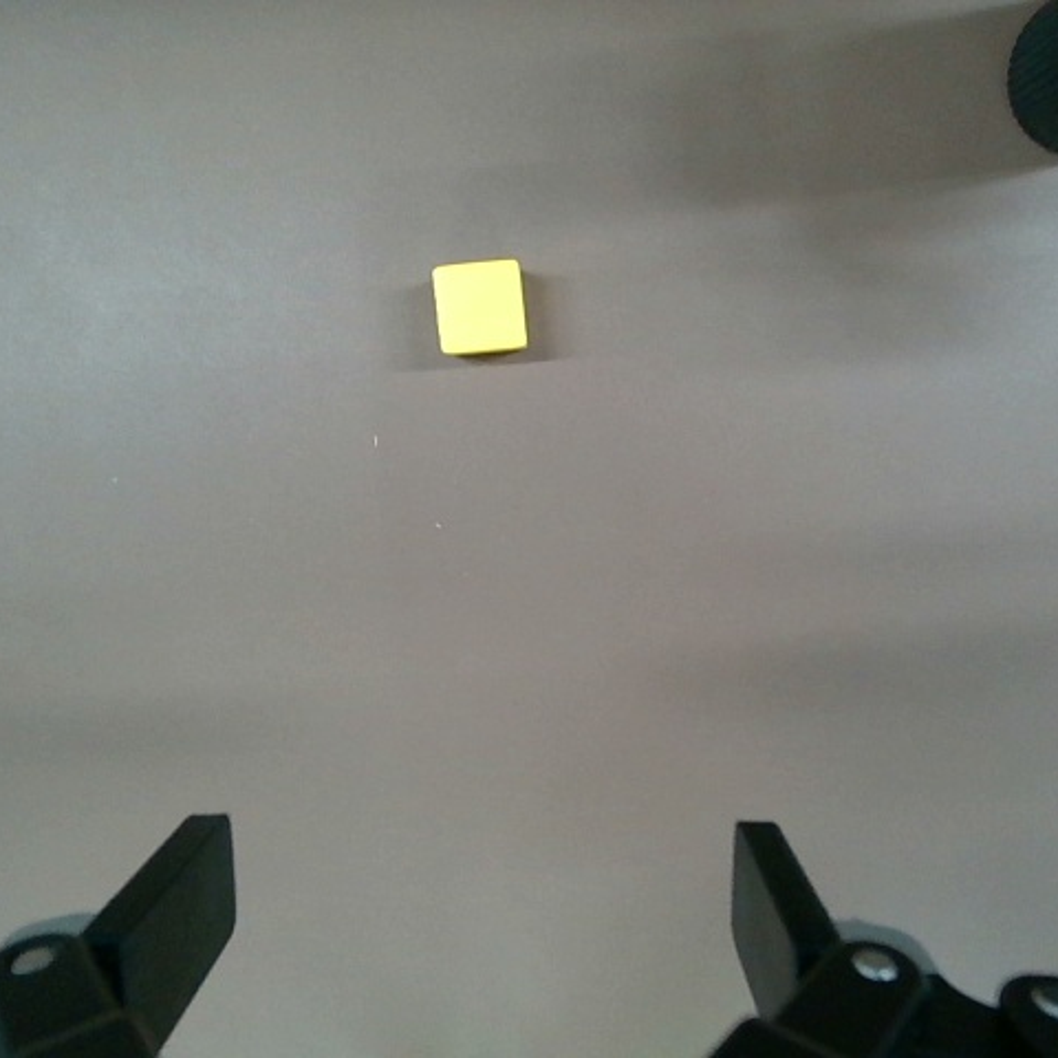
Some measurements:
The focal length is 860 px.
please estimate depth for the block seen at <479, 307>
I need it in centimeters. Roughly 49.0cm.
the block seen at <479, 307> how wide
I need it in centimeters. Something like 5.1cm.
